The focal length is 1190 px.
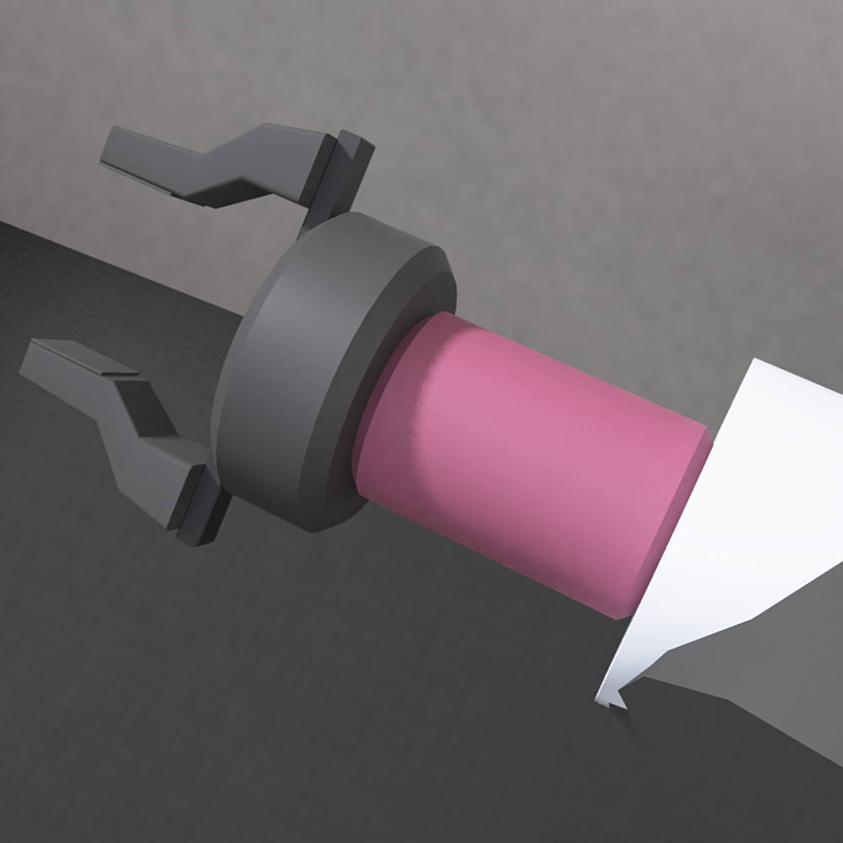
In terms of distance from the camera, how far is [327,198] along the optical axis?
273mm

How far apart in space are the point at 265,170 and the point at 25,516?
273 mm

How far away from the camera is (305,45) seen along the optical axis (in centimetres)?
37.7

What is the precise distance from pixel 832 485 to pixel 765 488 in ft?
0.041

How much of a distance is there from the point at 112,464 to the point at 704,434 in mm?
137

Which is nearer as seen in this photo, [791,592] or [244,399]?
[791,592]

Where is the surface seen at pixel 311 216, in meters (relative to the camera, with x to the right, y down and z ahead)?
(-0.025, -0.047, 0.274)

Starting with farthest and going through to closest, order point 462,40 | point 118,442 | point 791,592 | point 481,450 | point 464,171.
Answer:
point 464,171 > point 462,40 > point 118,442 > point 481,450 > point 791,592

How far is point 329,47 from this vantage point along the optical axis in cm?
37.3

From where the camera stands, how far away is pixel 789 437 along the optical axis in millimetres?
226

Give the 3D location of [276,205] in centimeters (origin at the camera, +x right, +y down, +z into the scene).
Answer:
(-5.5, -8.3, 45.7)

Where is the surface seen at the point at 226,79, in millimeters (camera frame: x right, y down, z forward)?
(-67, -117, 409)

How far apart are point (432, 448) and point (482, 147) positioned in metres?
0.158

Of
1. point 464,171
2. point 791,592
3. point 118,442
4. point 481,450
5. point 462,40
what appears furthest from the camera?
point 464,171

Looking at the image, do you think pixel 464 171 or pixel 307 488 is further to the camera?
pixel 464 171

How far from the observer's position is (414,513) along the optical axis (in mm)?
263

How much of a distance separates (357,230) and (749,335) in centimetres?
18.1

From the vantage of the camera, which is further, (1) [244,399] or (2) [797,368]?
(2) [797,368]

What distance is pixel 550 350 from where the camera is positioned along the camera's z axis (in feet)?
1.483

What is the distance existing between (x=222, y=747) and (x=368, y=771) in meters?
0.055

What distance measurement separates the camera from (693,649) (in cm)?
22.1

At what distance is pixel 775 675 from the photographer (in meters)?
0.202

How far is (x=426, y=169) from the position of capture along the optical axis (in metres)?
0.399
